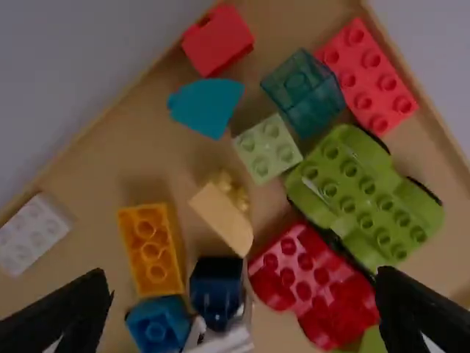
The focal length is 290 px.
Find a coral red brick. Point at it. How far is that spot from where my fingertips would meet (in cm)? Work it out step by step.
Where the fingertips would meet: at (242, 283), depth ≈ 9.5 cm
Coral red brick: at (367, 76), depth ≈ 16.4 cm
Ahead = object depth − fingertip depth = 16.4 − 9.5 = 6.9 cm
Right of the fingertips ≈ 7.2 cm
Down from the fingertips ≈ -9.4 cm
Total distance = √(ahead² + right² + down²) = √(6.9² + 7.2² + (-9.4)²) = 13.7 cm
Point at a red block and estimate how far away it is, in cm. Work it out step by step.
Pixel: (217, 40)
Opposite edges: (190, 60), (244, 21)
Span in the image = √((244 − 190)² + (60 − 21)²) = 67 px
Physical span ≈ 3.4 cm
Distance = focal length × physical span / span in the image = 290 × 3.4 / 67 = 14.7 cm
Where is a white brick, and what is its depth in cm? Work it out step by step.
Pixel: (32, 233)
Opposite edges: (12, 217), (44, 253)
Span in the image = √((44 − 12)² + (253 − 217)²) = 48 px
Physical span ≈ 3.4 cm
Distance = focal length × physical span / span in the image = 290 × 3.4 / 48 = 20.5 cm
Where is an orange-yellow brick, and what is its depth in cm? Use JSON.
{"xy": [153, 250], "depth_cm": 18.9}
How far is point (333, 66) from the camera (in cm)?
16.4
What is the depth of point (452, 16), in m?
0.171
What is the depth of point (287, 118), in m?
0.172
